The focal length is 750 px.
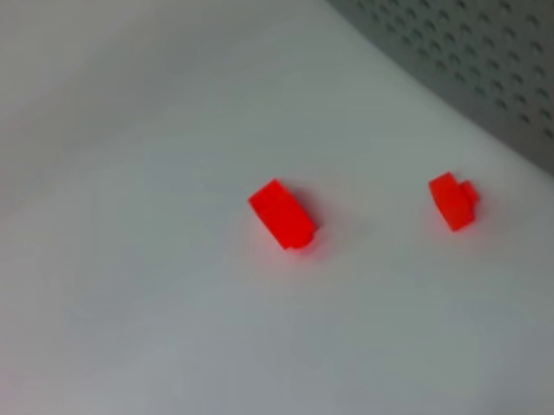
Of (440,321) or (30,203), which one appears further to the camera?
(30,203)

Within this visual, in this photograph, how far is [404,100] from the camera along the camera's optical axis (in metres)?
0.328

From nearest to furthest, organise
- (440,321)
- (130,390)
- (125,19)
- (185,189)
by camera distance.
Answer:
(440,321), (130,390), (185,189), (125,19)

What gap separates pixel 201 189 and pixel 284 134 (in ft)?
0.149

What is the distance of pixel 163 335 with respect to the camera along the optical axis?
31.7 cm

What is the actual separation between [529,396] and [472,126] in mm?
113

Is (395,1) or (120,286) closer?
(395,1)

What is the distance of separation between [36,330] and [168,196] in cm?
8.4

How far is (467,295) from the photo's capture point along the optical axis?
273 mm

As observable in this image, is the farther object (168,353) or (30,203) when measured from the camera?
(30,203)

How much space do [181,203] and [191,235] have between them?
2.0 cm

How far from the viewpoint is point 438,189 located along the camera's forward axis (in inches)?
11.19

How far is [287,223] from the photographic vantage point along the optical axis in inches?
11.99

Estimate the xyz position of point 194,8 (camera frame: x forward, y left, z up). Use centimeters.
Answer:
(41.7, 4.4, 10.8)

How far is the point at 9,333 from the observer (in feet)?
1.155

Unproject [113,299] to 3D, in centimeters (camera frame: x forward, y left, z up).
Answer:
(33.7, 7.2, -4.1)

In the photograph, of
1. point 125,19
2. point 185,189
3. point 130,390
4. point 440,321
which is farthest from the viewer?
point 125,19

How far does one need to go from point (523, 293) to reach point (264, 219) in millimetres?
106

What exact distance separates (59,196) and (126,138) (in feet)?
0.145

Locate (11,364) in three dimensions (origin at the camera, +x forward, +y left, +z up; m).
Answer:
(0.342, 0.117, -0.070)

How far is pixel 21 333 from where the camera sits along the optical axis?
349 mm

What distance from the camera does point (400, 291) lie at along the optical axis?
0.932ft

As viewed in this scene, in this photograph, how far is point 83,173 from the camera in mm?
386
